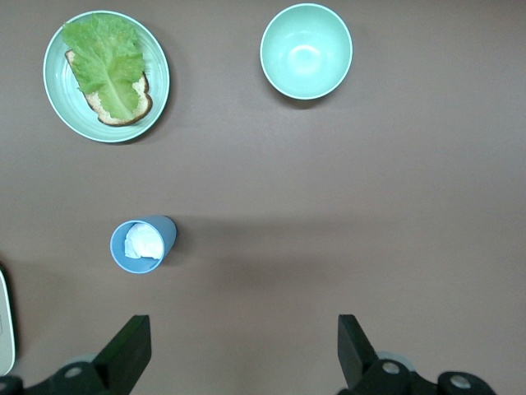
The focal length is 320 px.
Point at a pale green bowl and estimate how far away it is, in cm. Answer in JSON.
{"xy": [306, 51], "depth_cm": 51.0}
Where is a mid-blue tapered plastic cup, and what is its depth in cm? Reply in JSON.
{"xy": [163, 225], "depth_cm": 49.5}
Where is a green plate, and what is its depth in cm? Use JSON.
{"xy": [68, 102], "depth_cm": 51.8}
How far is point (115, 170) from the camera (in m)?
0.546
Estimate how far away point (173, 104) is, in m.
0.530
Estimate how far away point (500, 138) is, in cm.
53.4
